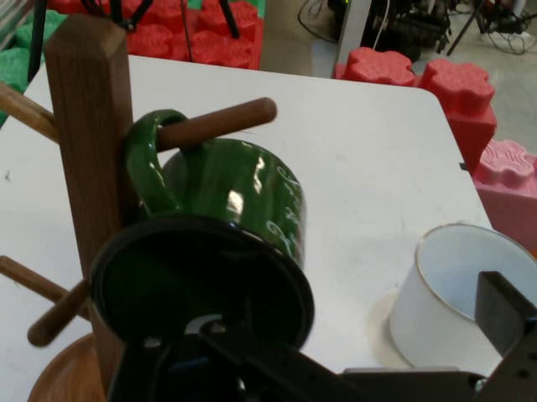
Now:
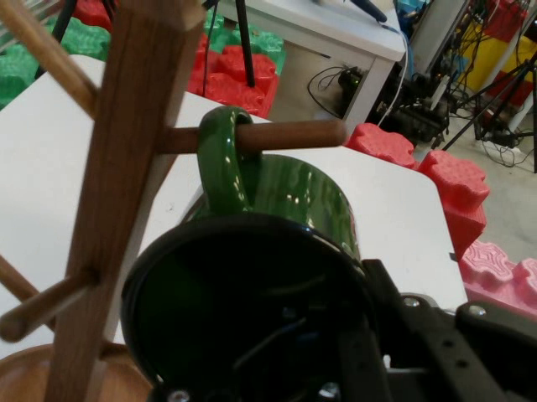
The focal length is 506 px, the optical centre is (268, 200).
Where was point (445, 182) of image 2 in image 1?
[448, 91]
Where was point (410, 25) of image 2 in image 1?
out of view
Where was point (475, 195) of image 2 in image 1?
[481, 97]
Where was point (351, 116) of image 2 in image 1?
[345, 42]
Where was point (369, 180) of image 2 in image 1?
[369, 108]
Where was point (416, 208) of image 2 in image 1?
[420, 127]
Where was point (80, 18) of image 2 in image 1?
[56, 8]
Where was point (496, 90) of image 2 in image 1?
out of view
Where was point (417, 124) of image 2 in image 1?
[417, 31]
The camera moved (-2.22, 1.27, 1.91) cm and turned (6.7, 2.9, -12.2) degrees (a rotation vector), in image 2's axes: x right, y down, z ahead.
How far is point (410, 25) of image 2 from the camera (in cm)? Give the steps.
Same point in image 1: out of view, so can't triangulate
Estimated depth: about 213.4 cm
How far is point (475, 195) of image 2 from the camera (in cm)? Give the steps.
Same point in image 1: (481, 97)
Lens distortion: small
Without the rotation = (481, 97) rotated by (-6.7, -2.9, 12.2) degrees = (459, 201)
Parallax in x = 459 - 475 = -16 px
Pixels from centre = 459 - 268 = 191 px
Depth = (focal length * move right - pixels from centre * move ahead) / parallax = (506 * (-2.22) - 191 * 1.91) / (-16) = (-1123.32 - 364.81) / (-16) = -1488.13 / (-16) = 93.0 cm
